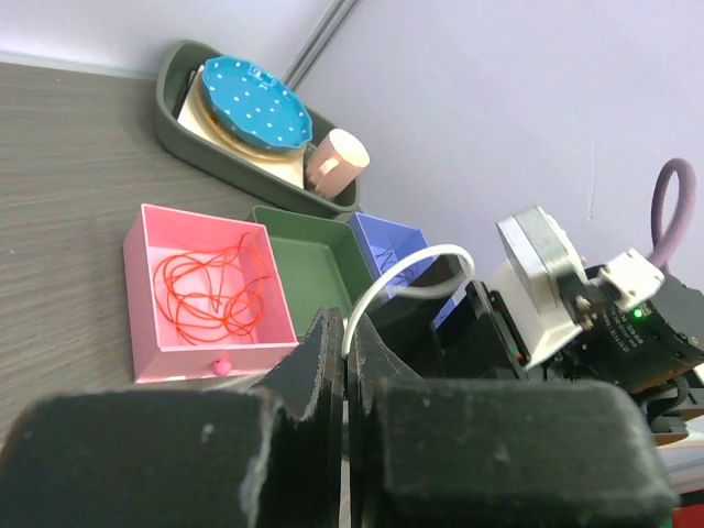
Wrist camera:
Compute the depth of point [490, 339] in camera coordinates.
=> 0.234 m.
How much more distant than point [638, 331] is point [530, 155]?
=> 0.487 m.
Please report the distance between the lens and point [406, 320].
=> 0.272 m.
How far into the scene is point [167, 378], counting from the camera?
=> 0.428 m.
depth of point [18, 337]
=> 0.368 m.
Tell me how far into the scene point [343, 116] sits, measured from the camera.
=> 0.894 m.
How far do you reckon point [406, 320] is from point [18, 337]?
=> 0.337 m.
